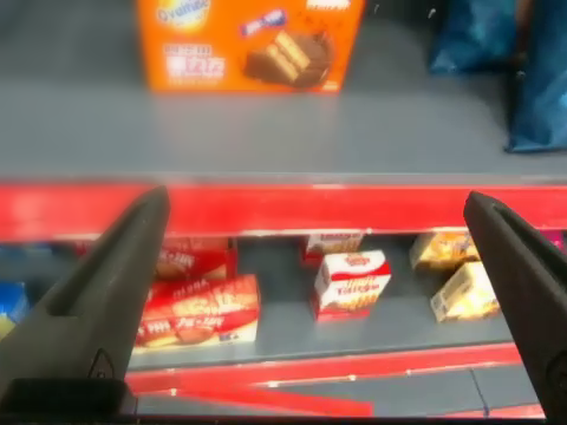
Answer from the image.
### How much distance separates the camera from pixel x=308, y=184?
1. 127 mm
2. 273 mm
2.

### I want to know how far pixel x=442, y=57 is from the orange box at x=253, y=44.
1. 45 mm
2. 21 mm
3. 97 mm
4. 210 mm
4.

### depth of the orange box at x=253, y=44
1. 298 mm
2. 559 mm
1.

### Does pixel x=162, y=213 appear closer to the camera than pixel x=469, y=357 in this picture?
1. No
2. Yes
2.

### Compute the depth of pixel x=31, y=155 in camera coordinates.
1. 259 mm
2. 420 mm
1.

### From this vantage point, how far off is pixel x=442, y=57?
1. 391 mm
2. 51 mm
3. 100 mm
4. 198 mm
1.

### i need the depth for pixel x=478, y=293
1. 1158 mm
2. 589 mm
2.

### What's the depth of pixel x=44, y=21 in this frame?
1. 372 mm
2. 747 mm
1.

